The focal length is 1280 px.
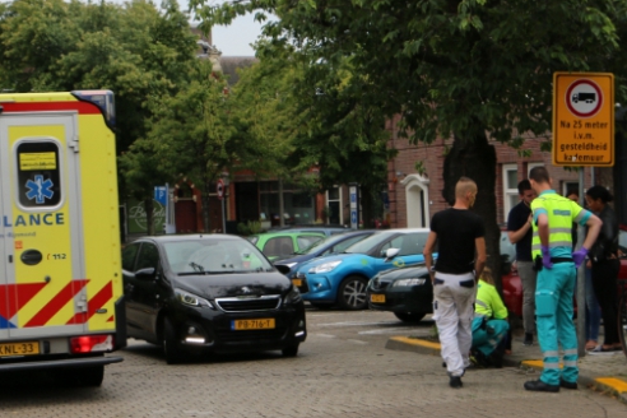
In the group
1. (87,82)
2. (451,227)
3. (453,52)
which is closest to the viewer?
(451,227)

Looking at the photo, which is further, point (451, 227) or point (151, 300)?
point (151, 300)

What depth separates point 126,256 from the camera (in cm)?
1660

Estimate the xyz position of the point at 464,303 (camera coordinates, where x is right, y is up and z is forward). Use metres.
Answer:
(1.32, -0.83, 11.18)

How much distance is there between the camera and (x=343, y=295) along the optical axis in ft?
72.5

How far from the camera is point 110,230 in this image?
11.5 m

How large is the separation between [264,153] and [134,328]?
32393mm

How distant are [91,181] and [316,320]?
355 inches

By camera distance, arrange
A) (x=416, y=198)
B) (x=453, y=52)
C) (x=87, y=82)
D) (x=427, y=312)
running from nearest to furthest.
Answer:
(x=453, y=52) < (x=427, y=312) < (x=416, y=198) < (x=87, y=82)

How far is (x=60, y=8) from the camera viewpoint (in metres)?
53.9

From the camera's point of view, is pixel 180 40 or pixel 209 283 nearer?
pixel 209 283

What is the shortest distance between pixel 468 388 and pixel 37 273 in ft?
12.9

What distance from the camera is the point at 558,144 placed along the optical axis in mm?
11966

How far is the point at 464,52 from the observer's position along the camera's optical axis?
14.0 meters

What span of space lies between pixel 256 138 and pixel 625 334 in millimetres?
36479

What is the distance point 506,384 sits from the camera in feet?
37.3

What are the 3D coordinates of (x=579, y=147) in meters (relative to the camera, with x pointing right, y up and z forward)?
(2.52, 0.59, 12.07)

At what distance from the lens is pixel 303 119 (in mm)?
15994

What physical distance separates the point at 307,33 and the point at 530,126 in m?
2.82

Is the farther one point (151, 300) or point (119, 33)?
point (119, 33)

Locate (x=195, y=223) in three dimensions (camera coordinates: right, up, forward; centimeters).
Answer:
(-653, -81, 7063)

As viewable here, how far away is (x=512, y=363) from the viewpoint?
12634mm

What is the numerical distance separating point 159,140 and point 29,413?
37511mm
